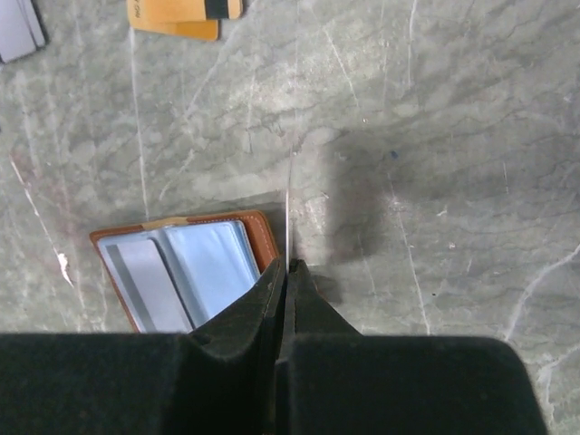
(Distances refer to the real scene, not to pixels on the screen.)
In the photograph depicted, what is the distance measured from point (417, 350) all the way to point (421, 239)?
0.512 ft

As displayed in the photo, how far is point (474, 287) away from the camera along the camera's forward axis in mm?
177

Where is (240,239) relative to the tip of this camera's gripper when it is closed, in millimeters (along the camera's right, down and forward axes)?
(-26, -6, 68)

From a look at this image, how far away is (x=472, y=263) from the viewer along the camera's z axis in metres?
0.17

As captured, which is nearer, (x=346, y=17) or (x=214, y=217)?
(x=346, y=17)

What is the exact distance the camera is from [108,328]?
1.108ft

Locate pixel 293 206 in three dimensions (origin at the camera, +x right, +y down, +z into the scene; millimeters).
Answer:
(2, -6, 204)

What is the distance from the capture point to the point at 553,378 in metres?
0.18

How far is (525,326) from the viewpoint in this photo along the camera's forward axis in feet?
0.57

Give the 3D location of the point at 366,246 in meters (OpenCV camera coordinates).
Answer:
(0.038, 0.014, 0.194)

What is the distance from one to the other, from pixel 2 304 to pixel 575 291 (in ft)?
1.62

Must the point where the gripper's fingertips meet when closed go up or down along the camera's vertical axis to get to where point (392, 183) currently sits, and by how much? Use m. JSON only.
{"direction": "up", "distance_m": 0.033}

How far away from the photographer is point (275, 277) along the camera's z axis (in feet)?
0.39

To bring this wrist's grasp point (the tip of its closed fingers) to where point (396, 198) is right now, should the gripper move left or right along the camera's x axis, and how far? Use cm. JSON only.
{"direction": "right", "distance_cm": 4.9}

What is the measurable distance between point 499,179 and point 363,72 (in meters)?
0.07

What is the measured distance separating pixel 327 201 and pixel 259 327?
0.12m

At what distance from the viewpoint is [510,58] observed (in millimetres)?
137

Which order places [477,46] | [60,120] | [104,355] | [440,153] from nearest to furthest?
[104,355], [477,46], [440,153], [60,120]

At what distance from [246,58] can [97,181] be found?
14.5cm

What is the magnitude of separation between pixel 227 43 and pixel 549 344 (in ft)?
0.66

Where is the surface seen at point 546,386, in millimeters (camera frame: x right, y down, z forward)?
(121, 80, 179)

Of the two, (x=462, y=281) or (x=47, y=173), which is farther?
(x=47, y=173)

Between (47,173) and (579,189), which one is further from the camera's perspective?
(47,173)

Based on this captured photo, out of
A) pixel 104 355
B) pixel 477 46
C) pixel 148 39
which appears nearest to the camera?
pixel 104 355

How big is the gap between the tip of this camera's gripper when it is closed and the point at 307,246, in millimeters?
61

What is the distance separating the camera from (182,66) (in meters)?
0.20

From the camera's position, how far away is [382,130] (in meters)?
0.17
